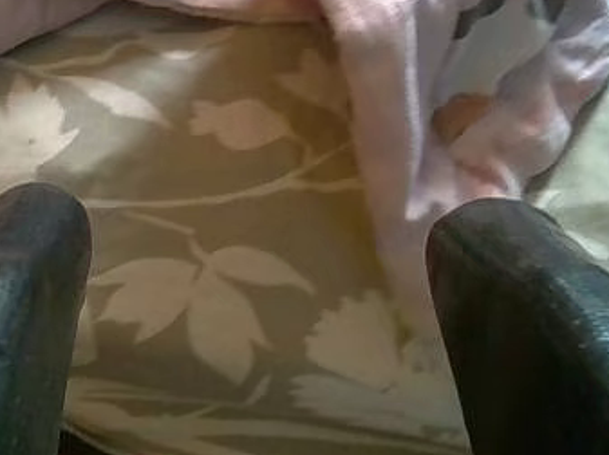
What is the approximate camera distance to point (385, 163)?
0.765ft

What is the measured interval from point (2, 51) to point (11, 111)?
0.029m

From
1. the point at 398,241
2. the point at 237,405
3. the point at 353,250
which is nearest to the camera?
the point at 398,241

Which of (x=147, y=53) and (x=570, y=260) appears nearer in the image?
(x=570, y=260)

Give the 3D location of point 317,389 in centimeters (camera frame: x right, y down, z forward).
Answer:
(0.5, 6.7, 30.7)

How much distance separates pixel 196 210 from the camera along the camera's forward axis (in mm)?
298

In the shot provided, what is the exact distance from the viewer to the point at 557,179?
295 millimetres

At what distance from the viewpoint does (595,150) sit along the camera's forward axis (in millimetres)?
299

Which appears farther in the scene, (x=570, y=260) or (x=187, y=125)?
(x=187, y=125)

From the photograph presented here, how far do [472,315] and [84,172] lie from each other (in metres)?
0.239

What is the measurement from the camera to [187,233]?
298 mm

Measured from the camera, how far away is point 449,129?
10.41 inches

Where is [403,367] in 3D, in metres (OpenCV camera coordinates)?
(0.038, 0.054, 0.291)

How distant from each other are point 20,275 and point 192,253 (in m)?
0.228

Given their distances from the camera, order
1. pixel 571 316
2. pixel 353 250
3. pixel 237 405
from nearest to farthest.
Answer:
pixel 571 316
pixel 353 250
pixel 237 405

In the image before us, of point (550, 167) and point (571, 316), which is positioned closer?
point (571, 316)

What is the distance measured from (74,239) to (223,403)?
258mm

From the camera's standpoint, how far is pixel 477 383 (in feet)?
0.305

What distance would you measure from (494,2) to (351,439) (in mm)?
205

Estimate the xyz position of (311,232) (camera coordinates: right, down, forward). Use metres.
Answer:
(0.002, 0.002, 0.291)

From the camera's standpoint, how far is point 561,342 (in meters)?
0.071

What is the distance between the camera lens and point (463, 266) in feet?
0.310

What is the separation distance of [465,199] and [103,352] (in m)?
0.171
